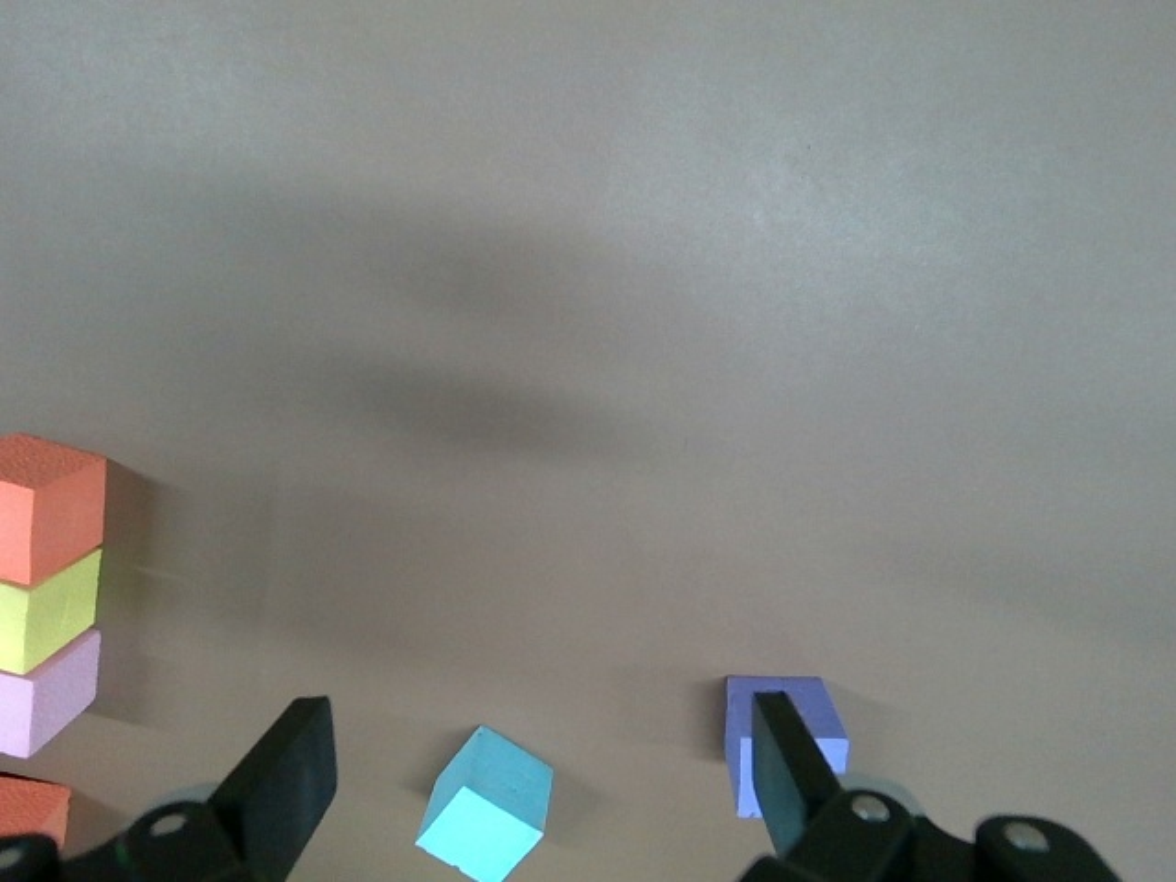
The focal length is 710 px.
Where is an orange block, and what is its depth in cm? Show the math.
Location: (50, 482)
Edge pixels: (53, 443), (53, 574)
Span in pixels = 574 − 443 = 131 px
Real span ≈ 8.0 cm
Distance = focal length × real span ÷ span in pixels = 710 × 8.0 ÷ 131 = 43.4 cm
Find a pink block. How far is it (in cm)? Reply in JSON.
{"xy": [43, 699], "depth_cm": 44.2}
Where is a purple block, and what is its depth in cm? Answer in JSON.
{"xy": [811, 697], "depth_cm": 44.3}
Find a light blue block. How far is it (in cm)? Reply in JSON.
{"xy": [484, 822], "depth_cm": 44.0}
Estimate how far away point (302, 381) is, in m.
0.42
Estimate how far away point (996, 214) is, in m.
0.37
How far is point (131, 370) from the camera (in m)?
0.43
